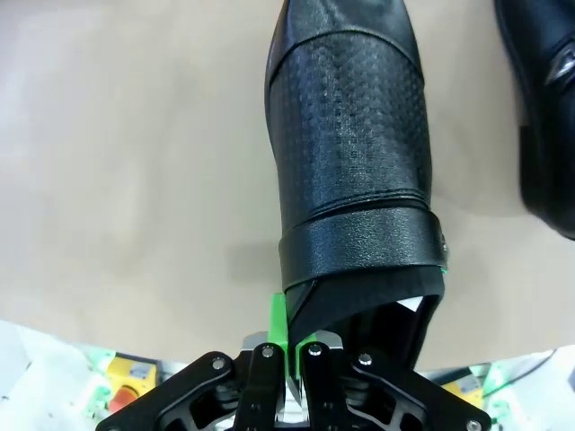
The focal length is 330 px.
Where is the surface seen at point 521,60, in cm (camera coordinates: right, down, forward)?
(16.6, -11.5, 16.7)

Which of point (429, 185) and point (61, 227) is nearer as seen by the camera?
point (429, 185)

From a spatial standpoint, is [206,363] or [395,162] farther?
[395,162]

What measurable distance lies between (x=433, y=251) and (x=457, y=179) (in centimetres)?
12.7

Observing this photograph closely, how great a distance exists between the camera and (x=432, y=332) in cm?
24.9

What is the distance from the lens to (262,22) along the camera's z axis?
0.189 metres

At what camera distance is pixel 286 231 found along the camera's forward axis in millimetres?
134

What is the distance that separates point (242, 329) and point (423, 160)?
0.640 ft

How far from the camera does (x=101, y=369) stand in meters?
0.437

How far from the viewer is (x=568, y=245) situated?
222mm

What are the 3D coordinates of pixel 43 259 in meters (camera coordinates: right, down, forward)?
(-0.230, 0.035, 0.247)

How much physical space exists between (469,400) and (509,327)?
0.212 m

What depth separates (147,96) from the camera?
0.673ft

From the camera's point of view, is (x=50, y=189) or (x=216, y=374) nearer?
(x=216, y=374)

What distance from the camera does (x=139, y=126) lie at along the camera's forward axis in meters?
0.211

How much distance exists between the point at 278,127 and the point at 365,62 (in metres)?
0.046

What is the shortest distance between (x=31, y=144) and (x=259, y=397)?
0.915 feet

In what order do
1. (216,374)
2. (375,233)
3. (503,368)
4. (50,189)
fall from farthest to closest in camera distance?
(503,368), (50,189), (375,233), (216,374)

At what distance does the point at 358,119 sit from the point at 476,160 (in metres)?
0.142

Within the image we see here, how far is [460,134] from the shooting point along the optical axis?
0.667 feet

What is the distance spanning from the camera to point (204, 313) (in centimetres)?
25.2

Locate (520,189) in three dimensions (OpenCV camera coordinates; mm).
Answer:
(184, -27, 211)

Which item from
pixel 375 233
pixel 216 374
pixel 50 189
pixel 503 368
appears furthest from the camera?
pixel 503 368
